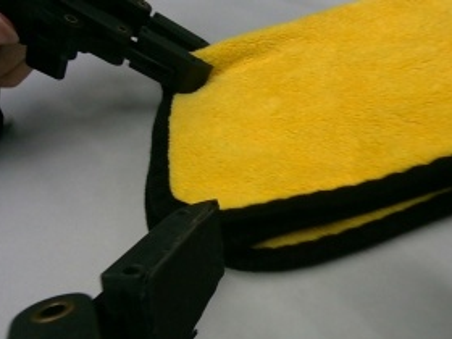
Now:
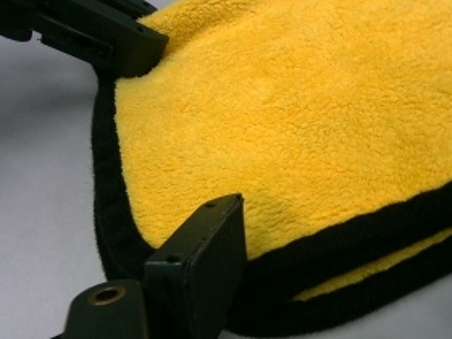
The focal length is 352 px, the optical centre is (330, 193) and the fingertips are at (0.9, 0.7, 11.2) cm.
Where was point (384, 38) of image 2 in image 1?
[366, 75]
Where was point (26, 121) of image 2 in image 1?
[110, 118]
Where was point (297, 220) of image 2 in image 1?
[277, 189]
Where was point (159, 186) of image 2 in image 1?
[190, 164]
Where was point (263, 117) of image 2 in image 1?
[269, 124]
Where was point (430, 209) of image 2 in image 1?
[370, 192]
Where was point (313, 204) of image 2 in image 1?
[290, 181]
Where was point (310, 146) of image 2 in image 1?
[297, 145]
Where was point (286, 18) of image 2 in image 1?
[300, 56]
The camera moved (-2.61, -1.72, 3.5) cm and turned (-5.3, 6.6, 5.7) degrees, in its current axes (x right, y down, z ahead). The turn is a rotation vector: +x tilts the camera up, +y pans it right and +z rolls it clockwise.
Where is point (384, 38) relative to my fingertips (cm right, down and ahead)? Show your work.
Match in image 1: (366, 75)
Lens distortion: small
With the camera's turn undone = (366, 75) rotated by (5.3, -6.6, -5.7) degrees = (312, 37)
Shift in x = 312 - 384 = -72 px
Pixels from centre = 312 - 330 = -18 px
Depth = (focal length * move right - pixels from centre * move ahead) / shift = (352 * (-2.61) - (-18) * 3.5) / (-72) = (-918.72 - (-63)) / (-72) = -855.72 / (-72) = 11.9 cm
Right of the camera = (x - centre x) * depth / focal length = (384 - 330) * 11.9 / 352 = 1.8 cm
Down from the camera = (y - centre y) * depth / focal length = (38 - 193) * 11.9 / 352 = -5.2 cm
From the fingertips = (right, down, depth) - fingertips = (1.8, -5.2, 11.9) - (0.9, 0.7, 11.2) = (0.9, -5.9, 0.7) cm
Would closing now pinch that exact spot? no
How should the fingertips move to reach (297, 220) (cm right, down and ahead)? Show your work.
Match in image 1: (277, 189)
Lens distortion: small
With the camera's turn undone = (277, 189) rotated by (5.3, -6.6, -5.7) degrees = (233, 163)
Shift in x = 233 - 297 = -64 px
Pixels from centre = 233 - 330 = -97 px
Depth = (focal length * move right - pixels from centre * move ahead) / shift = (352 * (-2.61) - (-97) * 3.5) / (-64) = (-918.72 - (-339.5)) / (-64) = -579.22 / (-64) = 9.1 cm
Right of the camera = (x - centre x) * depth / focal length = (297 - 330) * 9.1 / 352 = -0.9 cm
Down from the camera = (y - centre y) * depth / focal length = (220 - 193) * 9.1 / 352 = 0.7 cm
From the fingertips = (right, down, depth) - fingertips = (-0.9, 0.7, 9.1) - (0.9, 0.7, 11.2) = (-1.8, 0.0, -2.1) cm
Would closing now pinch that exact spot? yes
